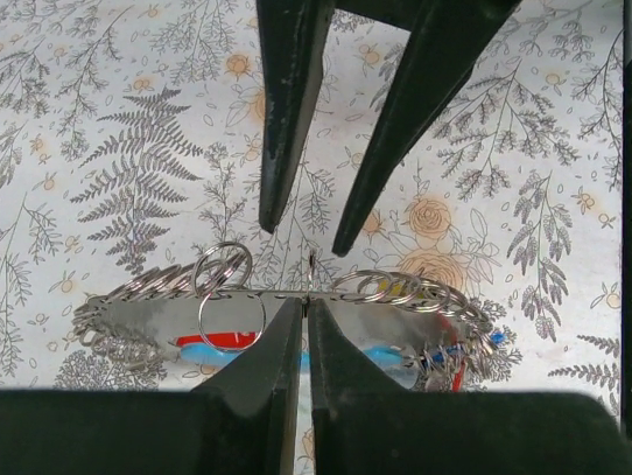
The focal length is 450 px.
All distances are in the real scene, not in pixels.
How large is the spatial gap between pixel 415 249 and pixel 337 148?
9.1cm

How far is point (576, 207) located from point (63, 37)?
43.5cm

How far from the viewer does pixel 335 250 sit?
0.14m

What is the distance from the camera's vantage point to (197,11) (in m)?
0.39

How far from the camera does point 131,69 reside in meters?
0.38

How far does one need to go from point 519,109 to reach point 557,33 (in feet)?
0.24

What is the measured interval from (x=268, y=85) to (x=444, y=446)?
0.10 m

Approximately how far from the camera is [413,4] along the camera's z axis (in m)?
0.14

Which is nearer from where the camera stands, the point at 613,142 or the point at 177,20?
the point at 613,142

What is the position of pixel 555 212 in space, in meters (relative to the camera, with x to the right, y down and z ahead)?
(0.149, -0.015, 0.282)

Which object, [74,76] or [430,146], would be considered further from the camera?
[74,76]

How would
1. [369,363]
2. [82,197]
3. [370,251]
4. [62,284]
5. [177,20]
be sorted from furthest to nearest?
[177,20] → [82,197] → [62,284] → [370,251] → [369,363]

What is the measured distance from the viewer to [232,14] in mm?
385

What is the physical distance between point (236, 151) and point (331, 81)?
0.09 meters

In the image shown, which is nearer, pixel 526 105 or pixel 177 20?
pixel 526 105

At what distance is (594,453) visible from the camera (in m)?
0.03

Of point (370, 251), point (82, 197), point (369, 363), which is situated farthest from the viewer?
point (82, 197)

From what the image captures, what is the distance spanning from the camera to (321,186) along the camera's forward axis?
31.1 centimetres

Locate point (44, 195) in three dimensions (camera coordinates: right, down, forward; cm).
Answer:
(-20.5, -3.2, 34.0)

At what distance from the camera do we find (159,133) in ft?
1.14

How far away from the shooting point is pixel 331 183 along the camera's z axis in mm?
311

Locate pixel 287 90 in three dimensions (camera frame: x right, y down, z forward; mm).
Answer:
(-7, -36, 111)

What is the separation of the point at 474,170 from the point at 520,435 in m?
0.29
